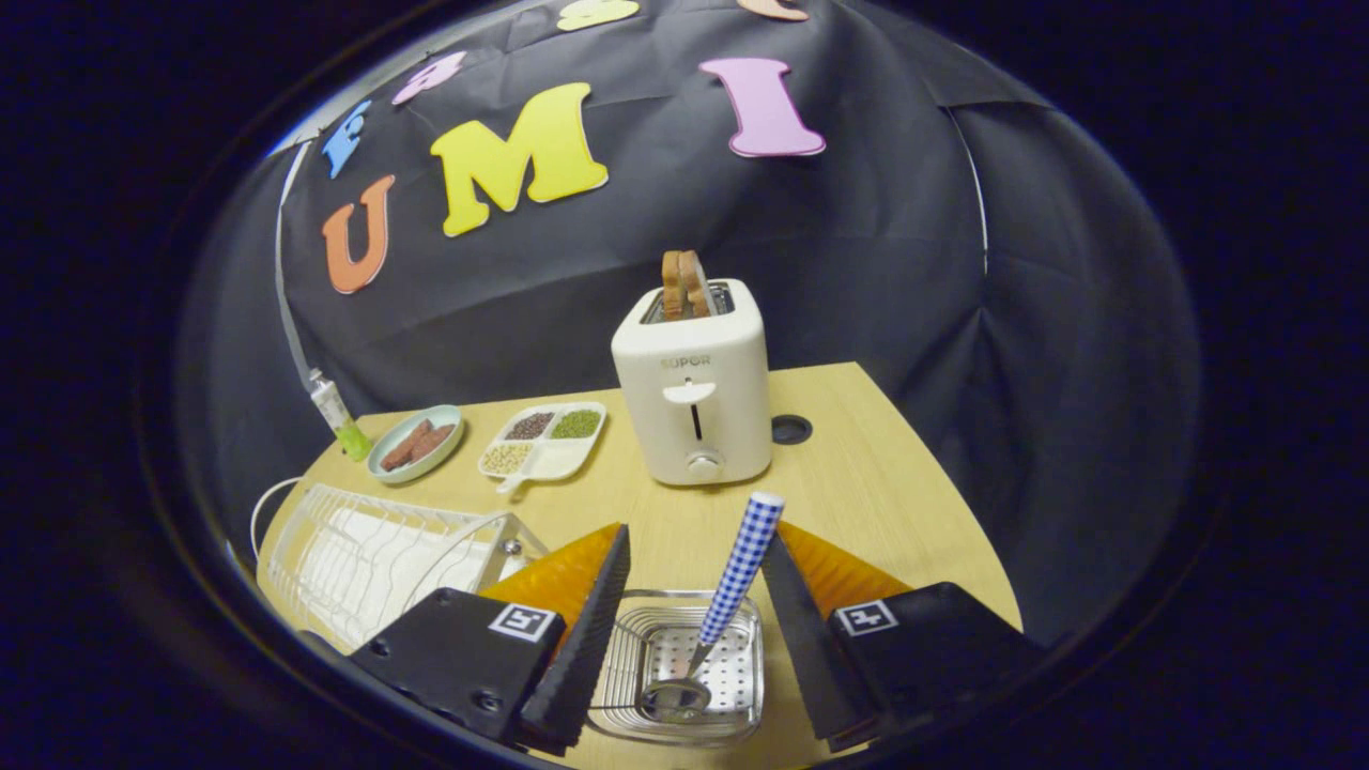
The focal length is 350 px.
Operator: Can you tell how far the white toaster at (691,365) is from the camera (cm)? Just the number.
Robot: 23.7
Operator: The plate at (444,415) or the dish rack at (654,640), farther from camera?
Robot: plate
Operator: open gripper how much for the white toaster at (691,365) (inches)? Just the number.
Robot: 4.3
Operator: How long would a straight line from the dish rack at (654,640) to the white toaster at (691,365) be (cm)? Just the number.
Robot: 21.5
